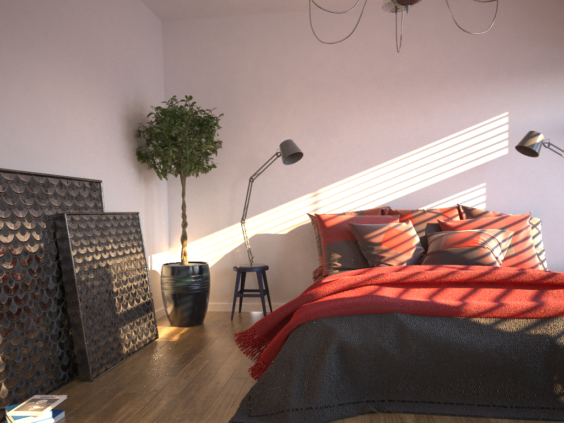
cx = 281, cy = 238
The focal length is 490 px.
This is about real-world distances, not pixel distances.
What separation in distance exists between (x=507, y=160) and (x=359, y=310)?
110 inches

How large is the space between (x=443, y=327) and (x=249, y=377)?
1.19m

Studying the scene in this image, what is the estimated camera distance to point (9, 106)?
2.66 meters

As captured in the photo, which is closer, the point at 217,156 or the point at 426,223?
the point at 426,223

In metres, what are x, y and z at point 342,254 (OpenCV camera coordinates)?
(0.50, 0.13, 3.99)

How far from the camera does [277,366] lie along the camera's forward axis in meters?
2.44

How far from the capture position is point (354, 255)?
3.97 metres

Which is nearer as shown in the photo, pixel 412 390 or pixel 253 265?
pixel 412 390

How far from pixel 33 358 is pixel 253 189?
2.69 meters

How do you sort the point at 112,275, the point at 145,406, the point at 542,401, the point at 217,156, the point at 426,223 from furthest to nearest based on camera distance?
the point at 217,156
the point at 426,223
the point at 112,275
the point at 145,406
the point at 542,401

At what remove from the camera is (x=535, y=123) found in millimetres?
4440

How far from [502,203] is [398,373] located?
2.76 m

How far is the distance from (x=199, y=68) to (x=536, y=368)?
3971mm

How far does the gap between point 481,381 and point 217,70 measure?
376 centimetres

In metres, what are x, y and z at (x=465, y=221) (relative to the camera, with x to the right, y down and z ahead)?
(1.54, -0.14, 4.09)

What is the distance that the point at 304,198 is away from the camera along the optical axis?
4768mm

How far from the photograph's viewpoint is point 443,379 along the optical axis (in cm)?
239

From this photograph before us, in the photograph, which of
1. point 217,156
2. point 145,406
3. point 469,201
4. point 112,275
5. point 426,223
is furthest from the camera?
point 217,156

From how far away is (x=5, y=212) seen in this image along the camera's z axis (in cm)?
249

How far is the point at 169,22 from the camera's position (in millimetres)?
4854

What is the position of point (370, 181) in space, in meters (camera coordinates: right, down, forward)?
(0.85, -0.54, 4.67)

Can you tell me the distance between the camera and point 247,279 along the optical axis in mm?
4896
